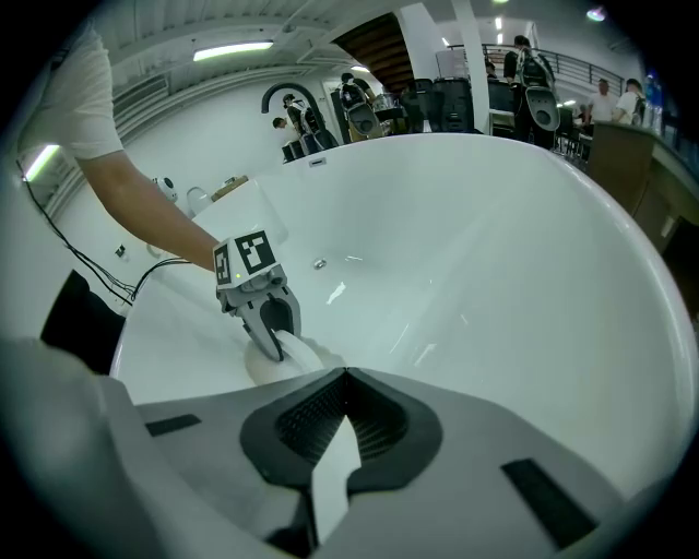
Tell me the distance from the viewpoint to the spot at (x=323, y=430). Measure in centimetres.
Around 7.9 cm
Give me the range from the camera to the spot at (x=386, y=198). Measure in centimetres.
Around 49.6 cm
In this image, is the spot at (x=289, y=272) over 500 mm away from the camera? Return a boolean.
True
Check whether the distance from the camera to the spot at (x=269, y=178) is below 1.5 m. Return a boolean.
True
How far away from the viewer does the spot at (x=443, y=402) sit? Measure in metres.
Around 0.058 m
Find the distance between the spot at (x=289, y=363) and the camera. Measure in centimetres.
Around 21.8 cm
